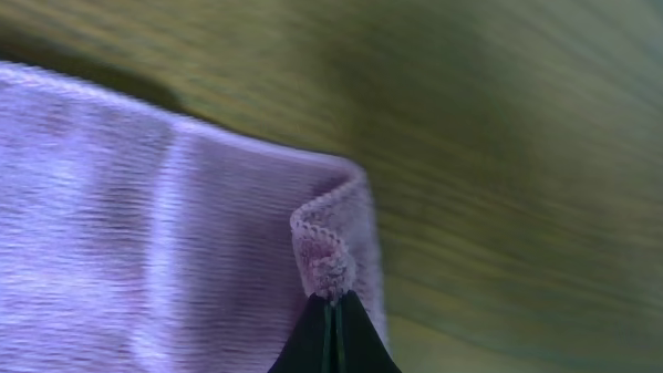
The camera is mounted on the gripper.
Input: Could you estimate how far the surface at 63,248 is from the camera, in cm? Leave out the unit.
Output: 10.7
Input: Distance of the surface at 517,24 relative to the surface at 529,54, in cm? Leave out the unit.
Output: 1.6
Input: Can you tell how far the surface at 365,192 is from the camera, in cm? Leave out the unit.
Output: 14.2
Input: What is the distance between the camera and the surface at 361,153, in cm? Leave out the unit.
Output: 14.3
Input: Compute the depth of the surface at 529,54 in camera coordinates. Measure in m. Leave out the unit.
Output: 0.175
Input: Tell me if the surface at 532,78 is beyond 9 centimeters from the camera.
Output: yes
